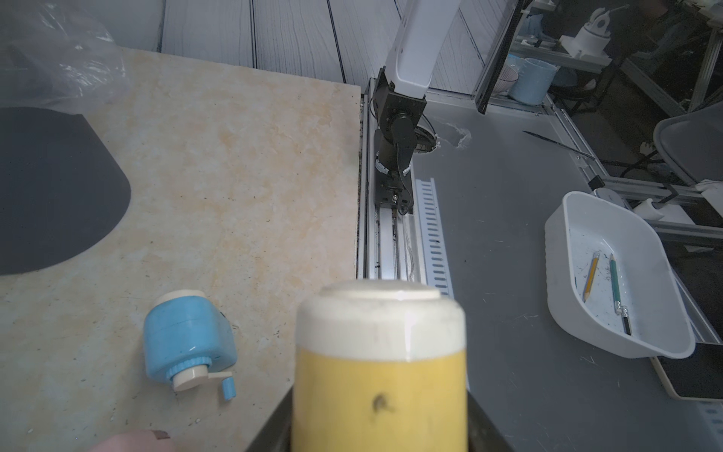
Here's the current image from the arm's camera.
does pixel (179, 78) exceed 20cm in distance from the camera
Answer yes or no.

yes

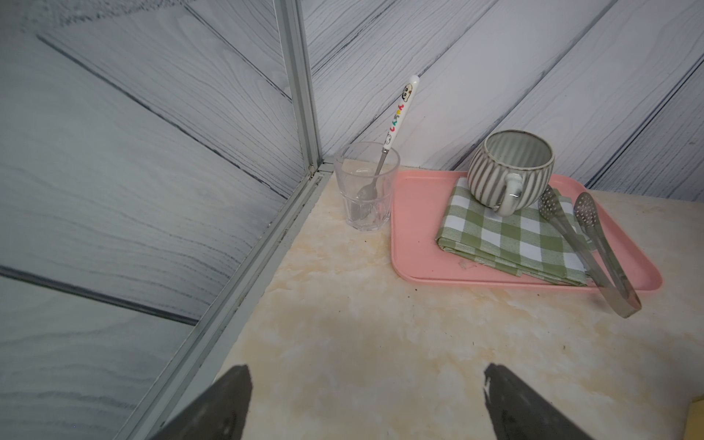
does the green checked cloth at (503, 236) exceed 10cm in distance from the camera
Answer yes or no.

yes

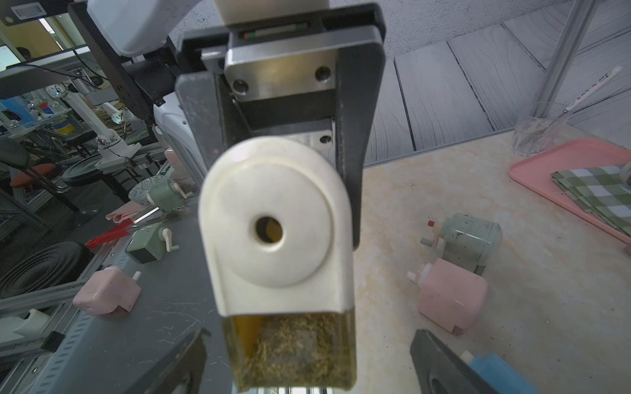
does pixel (61, 297) exceed 100cm in distance from the camera
Answer yes or no.

no

